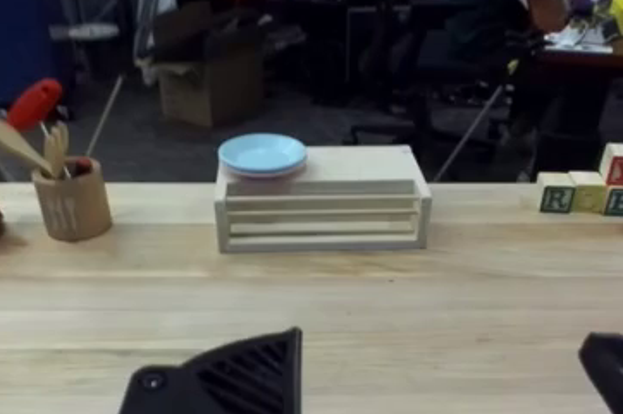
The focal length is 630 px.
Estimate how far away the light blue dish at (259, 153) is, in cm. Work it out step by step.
Actual size ≈ 7.8 cm
Edge pixels: (219, 153), (305, 153)
Size in pixels = 305 - 219 = 86 px
Depth = focal length × actual size / size in pixels = 630 × 7.8 / 86 = 57.1 cm
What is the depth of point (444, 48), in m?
2.422
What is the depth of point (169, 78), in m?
3.302
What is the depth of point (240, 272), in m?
0.529
